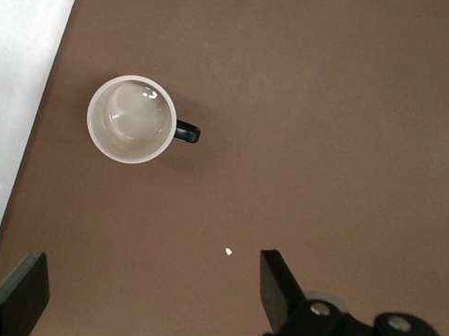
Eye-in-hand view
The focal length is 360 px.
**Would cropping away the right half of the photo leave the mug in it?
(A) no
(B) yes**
(B) yes

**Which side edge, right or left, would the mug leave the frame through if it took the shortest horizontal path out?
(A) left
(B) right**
(A) left

